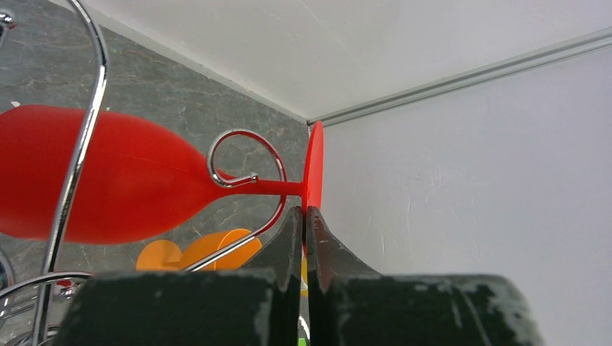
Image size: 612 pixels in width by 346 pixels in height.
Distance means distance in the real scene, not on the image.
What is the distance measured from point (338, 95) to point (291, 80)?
143 millimetres

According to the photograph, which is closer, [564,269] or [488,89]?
[564,269]

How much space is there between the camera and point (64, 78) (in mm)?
394

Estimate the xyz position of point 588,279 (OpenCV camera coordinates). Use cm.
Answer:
(51.3, 19.5, 57.0)

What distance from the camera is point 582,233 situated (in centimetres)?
58.4

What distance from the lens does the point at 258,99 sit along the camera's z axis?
72.8 cm

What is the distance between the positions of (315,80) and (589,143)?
566 mm

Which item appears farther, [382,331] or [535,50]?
[535,50]

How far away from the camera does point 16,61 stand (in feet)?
1.168

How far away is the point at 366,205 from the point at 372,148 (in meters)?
0.152

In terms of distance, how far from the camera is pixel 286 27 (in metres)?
0.533

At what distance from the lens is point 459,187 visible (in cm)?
71.2

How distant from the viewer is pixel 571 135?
2.017 ft

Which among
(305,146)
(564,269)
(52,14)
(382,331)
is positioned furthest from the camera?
(305,146)

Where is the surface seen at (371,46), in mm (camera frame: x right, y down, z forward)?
(117, -248, 604)

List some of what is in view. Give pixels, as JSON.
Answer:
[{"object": "red wine glass", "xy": [109, 176]}]

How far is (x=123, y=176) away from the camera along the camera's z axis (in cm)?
13.2

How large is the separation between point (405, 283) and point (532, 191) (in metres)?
0.751
